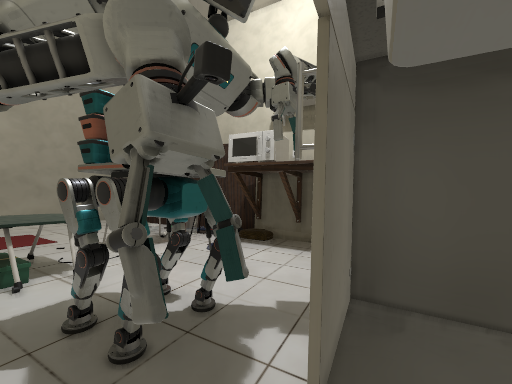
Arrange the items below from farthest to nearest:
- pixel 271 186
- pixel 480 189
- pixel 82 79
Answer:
pixel 271 186 → pixel 480 189 → pixel 82 79

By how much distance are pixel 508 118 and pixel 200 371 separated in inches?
38.50

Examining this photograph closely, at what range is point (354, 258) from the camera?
685 millimetres

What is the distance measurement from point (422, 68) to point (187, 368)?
1018 mm

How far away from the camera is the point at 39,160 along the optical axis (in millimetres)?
2965

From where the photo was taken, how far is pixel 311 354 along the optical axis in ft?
1.098

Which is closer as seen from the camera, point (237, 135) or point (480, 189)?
point (480, 189)

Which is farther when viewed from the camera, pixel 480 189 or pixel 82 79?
pixel 480 189

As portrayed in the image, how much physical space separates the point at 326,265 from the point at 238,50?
3.167 m

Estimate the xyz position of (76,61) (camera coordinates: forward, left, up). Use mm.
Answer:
(259, 202, 147)

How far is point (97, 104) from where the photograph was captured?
2.706 feet

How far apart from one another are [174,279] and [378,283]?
3.286 ft

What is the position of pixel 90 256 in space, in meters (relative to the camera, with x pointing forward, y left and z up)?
(0.689, 0.495, -0.193)

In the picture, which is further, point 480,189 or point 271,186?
point 271,186

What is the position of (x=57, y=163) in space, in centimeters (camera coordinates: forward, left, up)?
(313.2, 269.6, 38.7)

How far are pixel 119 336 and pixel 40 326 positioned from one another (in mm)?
385

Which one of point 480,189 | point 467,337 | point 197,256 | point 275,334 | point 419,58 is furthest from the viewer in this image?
point 197,256

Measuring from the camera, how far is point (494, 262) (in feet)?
1.784

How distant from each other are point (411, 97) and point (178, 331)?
1.008 metres

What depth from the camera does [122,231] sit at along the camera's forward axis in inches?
6.20

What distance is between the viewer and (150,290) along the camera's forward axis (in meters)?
0.158

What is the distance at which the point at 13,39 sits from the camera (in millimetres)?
257

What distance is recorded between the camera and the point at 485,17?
0.339m
